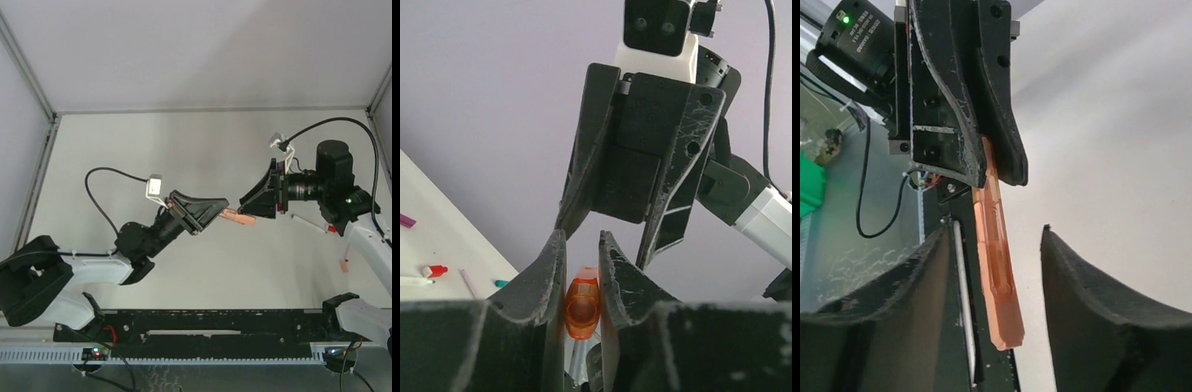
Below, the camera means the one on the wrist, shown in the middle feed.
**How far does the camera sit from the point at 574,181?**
Looks like 19.4 centimetres.

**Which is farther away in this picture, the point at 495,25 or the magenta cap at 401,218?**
The point at 495,25 lies farther out.

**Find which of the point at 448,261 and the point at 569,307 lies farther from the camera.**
Farther: the point at 448,261

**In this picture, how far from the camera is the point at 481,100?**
That's 70.9 centimetres.

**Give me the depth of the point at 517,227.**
Somewhere near 74.5 centimetres.

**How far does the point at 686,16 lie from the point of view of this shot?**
Its depth is about 21.4 centimetres.

